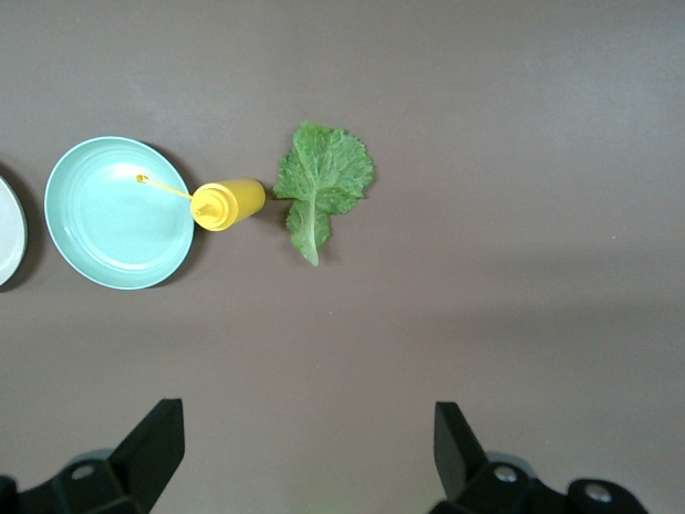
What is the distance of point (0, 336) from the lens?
62.3 cm

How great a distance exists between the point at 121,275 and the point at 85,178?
136mm

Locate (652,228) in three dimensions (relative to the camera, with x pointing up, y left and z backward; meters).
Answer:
(0.037, -0.395, -0.541)

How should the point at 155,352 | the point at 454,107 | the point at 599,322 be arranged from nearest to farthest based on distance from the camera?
the point at 454,107 < the point at 599,322 < the point at 155,352

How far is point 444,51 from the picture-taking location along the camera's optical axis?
51.1 centimetres

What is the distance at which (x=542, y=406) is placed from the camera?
0.601m

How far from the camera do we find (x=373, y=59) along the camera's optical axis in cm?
51.7

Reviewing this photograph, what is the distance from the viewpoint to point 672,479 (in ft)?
2.013

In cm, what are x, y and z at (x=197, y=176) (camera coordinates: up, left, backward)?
(10.6, 19.0, -55.8)

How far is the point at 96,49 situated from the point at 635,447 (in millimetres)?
904

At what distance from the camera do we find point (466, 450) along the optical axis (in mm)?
116

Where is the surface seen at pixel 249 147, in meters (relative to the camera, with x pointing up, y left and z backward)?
(0.140, 0.119, -0.548)

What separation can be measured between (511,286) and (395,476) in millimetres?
332

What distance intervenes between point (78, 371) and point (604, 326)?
2.464 feet

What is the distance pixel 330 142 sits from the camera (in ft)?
1.735

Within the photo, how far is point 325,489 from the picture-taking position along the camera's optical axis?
0.649 meters

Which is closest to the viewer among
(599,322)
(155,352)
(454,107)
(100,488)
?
(100,488)

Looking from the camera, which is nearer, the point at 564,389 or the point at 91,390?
the point at 564,389

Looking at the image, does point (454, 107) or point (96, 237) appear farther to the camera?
point (96, 237)

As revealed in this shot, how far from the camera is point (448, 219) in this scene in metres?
0.553

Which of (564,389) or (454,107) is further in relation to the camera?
(564,389)

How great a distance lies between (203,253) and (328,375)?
0.243 m

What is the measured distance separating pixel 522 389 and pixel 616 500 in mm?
557
